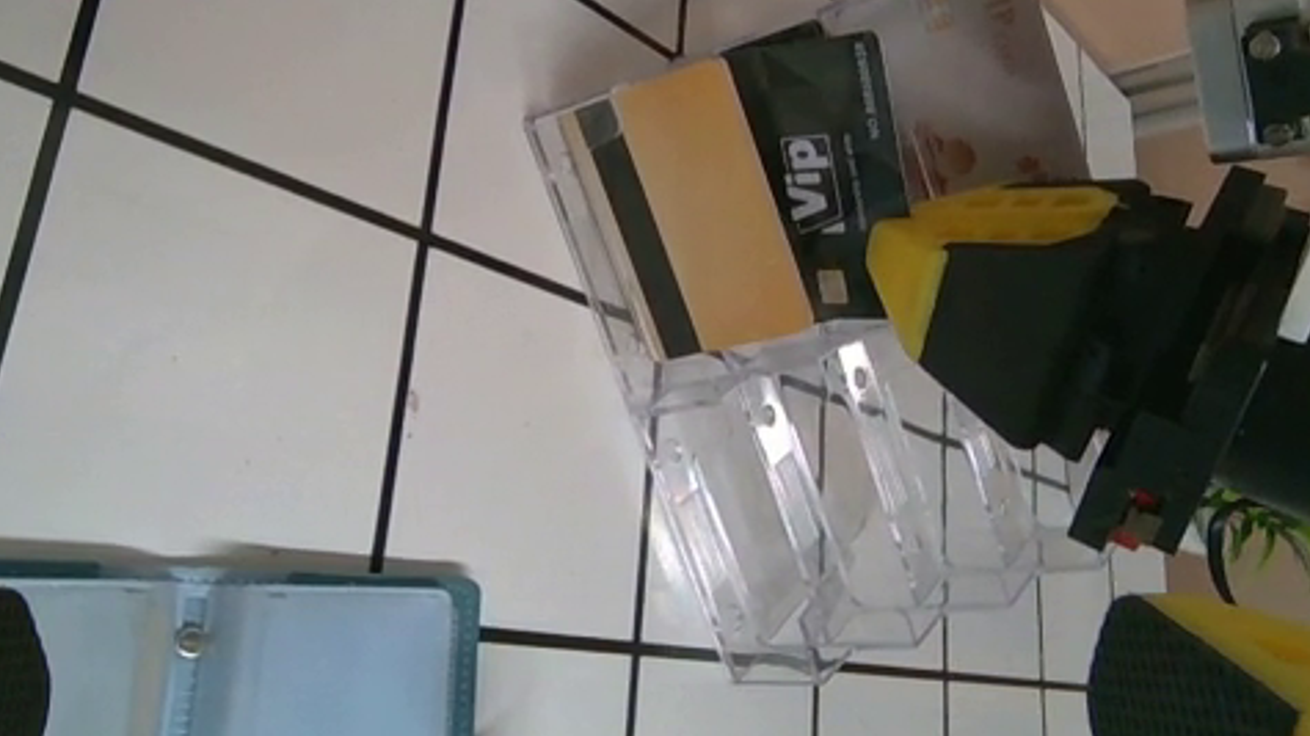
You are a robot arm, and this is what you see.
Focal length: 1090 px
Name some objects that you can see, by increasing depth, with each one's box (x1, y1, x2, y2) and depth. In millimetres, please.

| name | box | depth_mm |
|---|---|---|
| black VIP card | [725, 33, 907, 320] | 317 |
| clear acrylic card holder | [530, 113, 1078, 684] | 402 |

